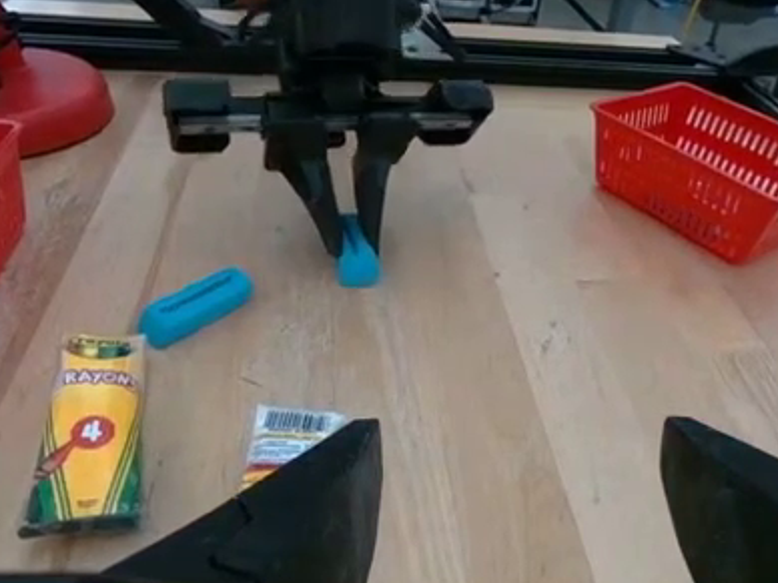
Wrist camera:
<question>Which way should the gripper move sideways to bump into the light-blue block @ column 357, row 261, left or right, from the camera's view?</question>
<answer>Left</answer>
<question>If the yellow crayon packets @ column 87, row 429 switched sides relative to the gripper, would it end up on the camera's right?</question>
<answer>Yes</answer>
<question>If the light-blue block @ column 357, row 261 were nudged slightly to the left in the image, would the gap between it and the yellow crayon packets @ column 87, row 429 in the photo shrink?</question>
<answer>Yes</answer>
<question>First claim: the light-blue block @ column 357, row 261 is not nearer the camera than the yellow crayon packets @ column 87, row 429. Second claim: the yellow crayon packets @ column 87, row 429 is not nearer the camera than the light-blue block @ column 357, row 261. Which is mistaken, the second claim or the first claim?</question>
<answer>The second claim</answer>
